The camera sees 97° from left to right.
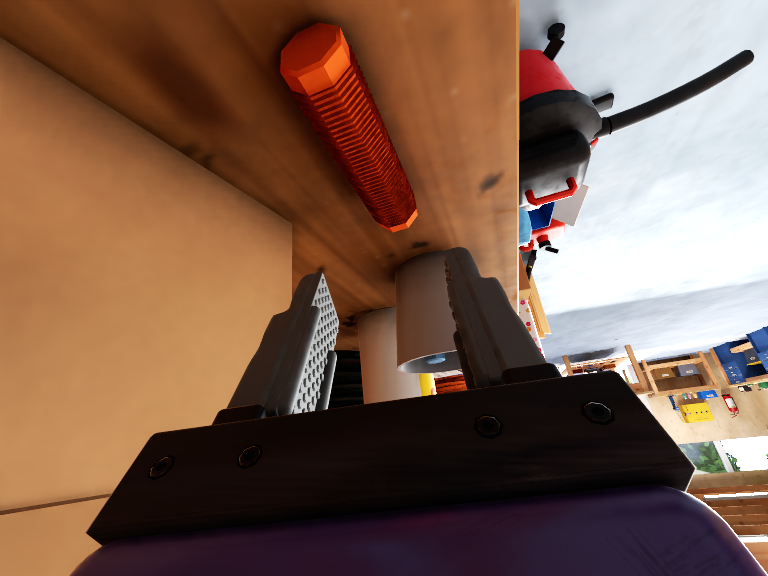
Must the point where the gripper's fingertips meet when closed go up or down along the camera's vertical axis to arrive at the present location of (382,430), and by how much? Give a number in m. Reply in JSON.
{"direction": "down", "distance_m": 0.026}

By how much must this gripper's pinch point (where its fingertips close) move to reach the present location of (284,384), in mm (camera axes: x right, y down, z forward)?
(-29, 26, -61)

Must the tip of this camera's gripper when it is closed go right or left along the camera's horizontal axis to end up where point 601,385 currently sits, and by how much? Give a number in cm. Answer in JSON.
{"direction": "right", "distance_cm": 3.7}

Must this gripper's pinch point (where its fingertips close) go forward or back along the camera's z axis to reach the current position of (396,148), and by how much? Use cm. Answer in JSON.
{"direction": "forward", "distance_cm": 5.4}

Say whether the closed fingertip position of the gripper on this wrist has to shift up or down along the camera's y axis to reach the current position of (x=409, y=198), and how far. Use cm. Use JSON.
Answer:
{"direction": "up", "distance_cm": 5.8}

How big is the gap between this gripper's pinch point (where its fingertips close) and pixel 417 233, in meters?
0.153

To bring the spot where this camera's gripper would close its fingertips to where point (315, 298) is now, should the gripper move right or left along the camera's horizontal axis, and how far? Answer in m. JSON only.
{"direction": "left", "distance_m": 0.029}

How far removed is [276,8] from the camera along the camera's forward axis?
0.445 feet

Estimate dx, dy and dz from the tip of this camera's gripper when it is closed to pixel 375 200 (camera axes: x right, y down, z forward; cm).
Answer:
(-0.7, -5.3, 5.2)

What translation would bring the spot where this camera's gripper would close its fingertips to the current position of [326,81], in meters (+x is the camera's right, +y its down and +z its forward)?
(-0.025, -0.083, -0.017)

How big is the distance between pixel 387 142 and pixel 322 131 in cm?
3.5

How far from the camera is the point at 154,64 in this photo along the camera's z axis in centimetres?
14.9

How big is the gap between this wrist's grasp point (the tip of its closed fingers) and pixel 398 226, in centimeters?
9.2

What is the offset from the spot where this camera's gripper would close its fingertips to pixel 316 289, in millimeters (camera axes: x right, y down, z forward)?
(-29, 1, -17)

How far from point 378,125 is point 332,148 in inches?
1.02

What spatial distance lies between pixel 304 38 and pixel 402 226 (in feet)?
0.399

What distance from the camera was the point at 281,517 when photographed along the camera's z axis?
0.174ft

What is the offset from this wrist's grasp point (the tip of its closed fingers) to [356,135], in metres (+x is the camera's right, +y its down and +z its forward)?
(-0.015, -0.073, 0.008)

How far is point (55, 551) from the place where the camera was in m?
0.103

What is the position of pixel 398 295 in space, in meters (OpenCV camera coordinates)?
(0.014, 0.007, 0.337)
